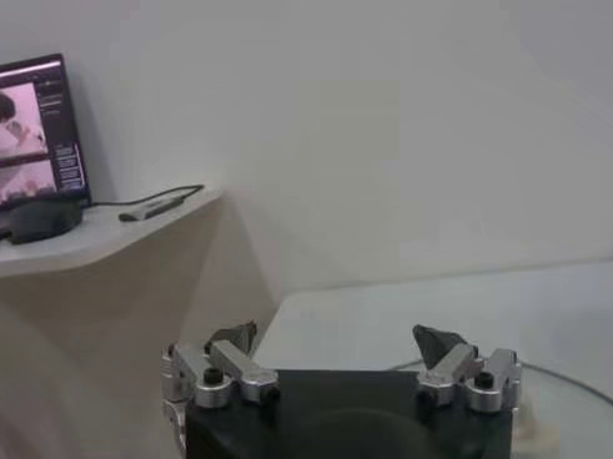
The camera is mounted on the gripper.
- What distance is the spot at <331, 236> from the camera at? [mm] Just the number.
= 701
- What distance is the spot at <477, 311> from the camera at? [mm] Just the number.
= 549
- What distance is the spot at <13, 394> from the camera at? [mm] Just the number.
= 912
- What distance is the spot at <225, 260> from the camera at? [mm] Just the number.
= 748
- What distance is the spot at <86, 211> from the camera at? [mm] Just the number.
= 643
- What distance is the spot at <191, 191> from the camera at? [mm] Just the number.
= 620
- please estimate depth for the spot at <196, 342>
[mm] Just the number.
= 805
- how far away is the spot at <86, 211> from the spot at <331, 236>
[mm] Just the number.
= 388
